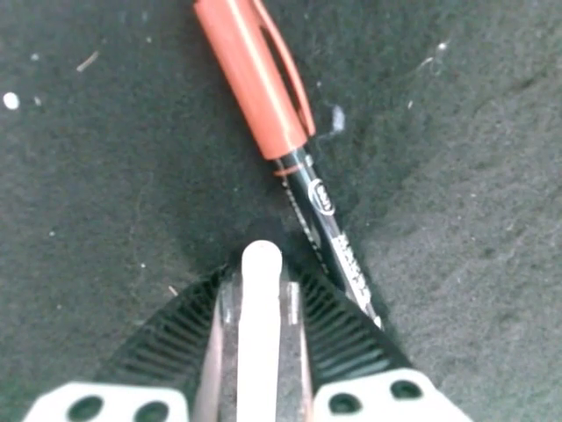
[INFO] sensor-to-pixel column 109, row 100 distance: 113 millimeters.
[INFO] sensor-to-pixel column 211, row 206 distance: 125 millimeters.
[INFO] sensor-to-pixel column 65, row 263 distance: 127 millimeters.
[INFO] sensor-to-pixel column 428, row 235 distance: 133 millimeters.
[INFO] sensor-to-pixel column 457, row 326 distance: 145 millimeters.
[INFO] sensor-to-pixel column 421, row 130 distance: 121 millimeters.
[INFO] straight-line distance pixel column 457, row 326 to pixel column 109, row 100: 138 millimeters.
